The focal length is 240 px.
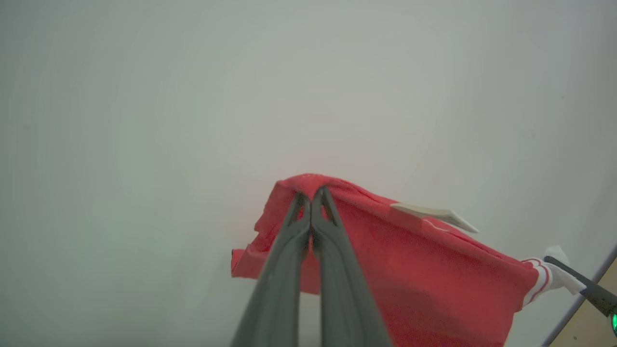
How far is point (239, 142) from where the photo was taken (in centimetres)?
30.1

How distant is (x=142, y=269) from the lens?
308 mm

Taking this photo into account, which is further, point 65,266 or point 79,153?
point 65,266

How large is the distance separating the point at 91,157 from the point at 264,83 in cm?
21.7

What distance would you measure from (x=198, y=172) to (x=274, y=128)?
0.111m

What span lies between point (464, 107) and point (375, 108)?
23.7 cm

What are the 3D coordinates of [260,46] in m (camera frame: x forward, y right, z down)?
(0.284, -0.057, -0.145)

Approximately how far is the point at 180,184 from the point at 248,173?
84 millimetres

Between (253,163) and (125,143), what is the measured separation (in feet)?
0.486

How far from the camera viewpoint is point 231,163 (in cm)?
30.5

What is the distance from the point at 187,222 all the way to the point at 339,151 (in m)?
0.228

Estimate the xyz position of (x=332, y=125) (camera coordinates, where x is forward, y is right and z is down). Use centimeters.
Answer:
(33.0, 3.6, -5.7)

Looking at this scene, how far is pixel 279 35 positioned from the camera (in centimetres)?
29.3

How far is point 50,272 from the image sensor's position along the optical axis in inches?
10.91

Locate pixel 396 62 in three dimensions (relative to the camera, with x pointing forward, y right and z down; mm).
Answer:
(387, 149, -171)

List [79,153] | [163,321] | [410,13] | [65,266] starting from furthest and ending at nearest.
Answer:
[410,13] → [163,321] → [65,266] → [79,153]

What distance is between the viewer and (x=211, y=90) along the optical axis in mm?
278

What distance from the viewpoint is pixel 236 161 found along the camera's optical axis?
30.6cm

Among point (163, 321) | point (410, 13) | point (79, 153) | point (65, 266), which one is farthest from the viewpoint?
point (410, 13)

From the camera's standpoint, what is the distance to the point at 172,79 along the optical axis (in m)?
0.264

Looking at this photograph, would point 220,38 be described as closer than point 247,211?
Yes

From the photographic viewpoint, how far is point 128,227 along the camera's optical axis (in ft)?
0.949

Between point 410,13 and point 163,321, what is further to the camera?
point 410,13
